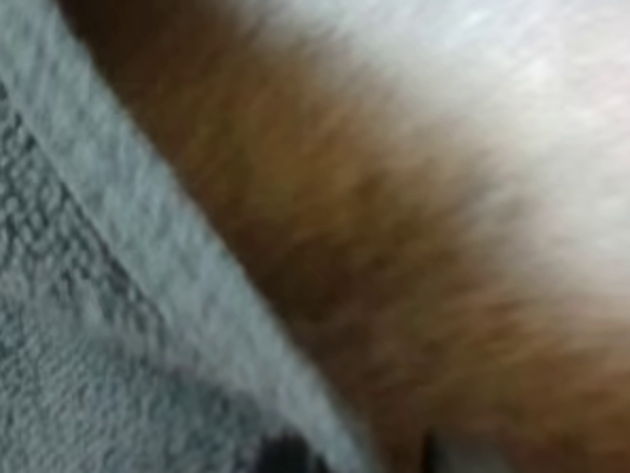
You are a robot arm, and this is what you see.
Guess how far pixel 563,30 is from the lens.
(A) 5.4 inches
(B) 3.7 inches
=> (A)
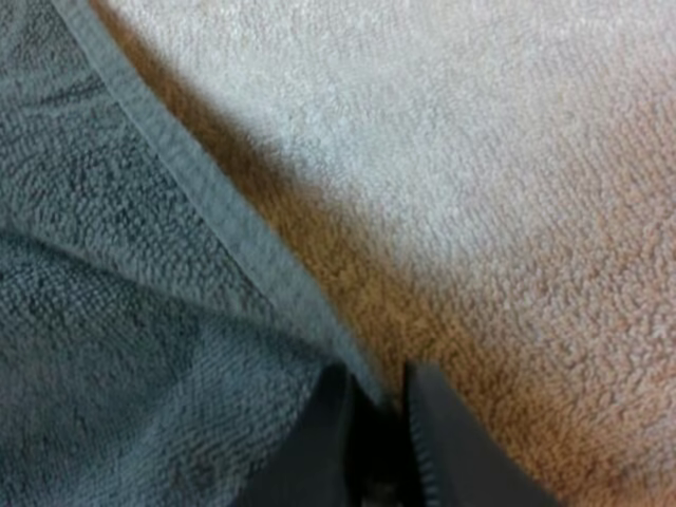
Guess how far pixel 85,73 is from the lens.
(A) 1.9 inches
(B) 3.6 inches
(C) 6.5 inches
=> (C)
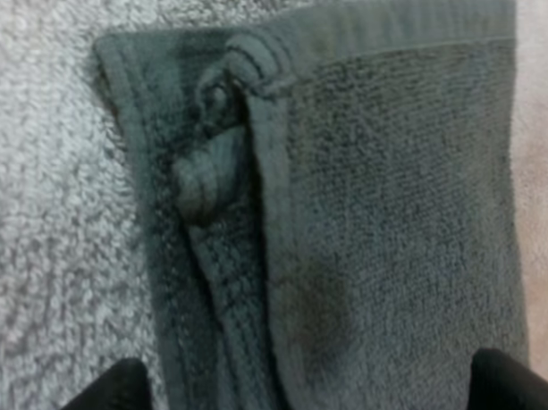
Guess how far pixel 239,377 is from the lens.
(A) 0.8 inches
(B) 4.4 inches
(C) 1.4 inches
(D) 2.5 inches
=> (B)
